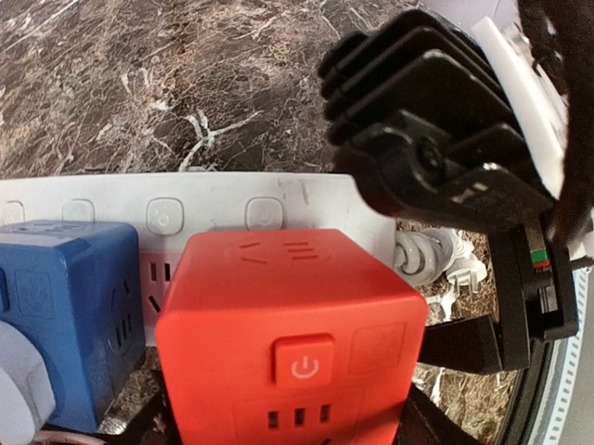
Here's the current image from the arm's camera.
In a depth map coloured red for near and blue for far, would the white power strip at (x=170, y=208) be bluer than the blue cube at (x=69, y=273)?
yes
A robot must reject the incorrect claim about distance to the camera. Which does it reject: the blue cube at (x=69, y=273) is nearer or the white power strip at (x=170, y=208) is nearer?
the white power strip is nearer
Is the white power strip at (x=170, y=208) more or less of a hazard to an arm working on the left side of the view than to one on the right?
more
